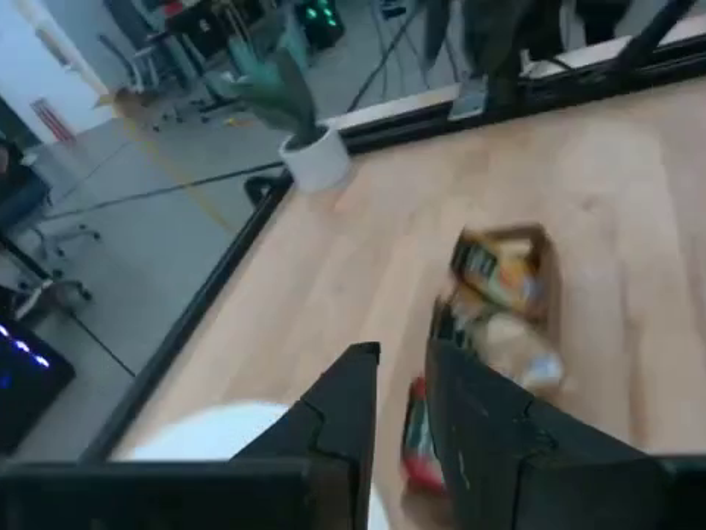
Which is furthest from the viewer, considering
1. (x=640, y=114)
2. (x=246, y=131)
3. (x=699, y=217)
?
(x=246, y=131)

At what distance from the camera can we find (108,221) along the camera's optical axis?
3.954 m

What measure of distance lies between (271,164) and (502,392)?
136.54 inches

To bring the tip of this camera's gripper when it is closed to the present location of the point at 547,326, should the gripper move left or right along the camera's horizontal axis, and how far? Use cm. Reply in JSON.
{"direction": "right", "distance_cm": 14.5}

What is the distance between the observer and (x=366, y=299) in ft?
1.723

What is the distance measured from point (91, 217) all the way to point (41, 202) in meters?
0.614

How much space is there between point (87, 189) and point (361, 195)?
4.944 meters

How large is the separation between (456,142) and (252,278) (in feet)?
1.163

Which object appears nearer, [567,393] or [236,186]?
[567,393]

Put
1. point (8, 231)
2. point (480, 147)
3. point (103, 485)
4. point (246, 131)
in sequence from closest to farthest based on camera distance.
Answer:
point (103, 485), point (480, 147), point (8, 231), point (246, 131)

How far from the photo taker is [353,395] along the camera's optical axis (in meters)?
0.076

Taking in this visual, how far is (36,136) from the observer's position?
496.2cm

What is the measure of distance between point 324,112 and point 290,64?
320.6 centimetres

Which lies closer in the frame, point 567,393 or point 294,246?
point 567,393

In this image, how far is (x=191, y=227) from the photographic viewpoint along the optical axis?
3.160 m

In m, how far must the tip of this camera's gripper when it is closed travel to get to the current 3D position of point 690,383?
0.311

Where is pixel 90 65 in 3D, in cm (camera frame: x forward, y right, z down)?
(515.8, -286.5, -217.4)

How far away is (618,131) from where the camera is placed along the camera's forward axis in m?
0.560

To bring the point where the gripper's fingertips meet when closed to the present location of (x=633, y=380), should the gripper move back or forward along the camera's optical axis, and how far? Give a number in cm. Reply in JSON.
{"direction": "forward", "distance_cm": 22.9}

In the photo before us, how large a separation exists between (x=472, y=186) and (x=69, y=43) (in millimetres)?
5874

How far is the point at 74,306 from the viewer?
302.5 centimetres

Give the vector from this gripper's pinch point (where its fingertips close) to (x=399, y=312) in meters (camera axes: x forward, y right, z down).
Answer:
(0.381, 0.038, 0.029)

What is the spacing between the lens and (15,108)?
4810 mm

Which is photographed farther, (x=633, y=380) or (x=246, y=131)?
(x=246, y=131)

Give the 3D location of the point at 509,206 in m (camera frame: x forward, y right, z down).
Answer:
(0.541, 0.178, -0.066)

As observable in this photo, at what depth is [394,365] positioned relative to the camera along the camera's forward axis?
44.1 cm

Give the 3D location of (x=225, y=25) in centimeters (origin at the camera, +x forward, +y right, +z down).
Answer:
(458.6, -122.9, -230.6)
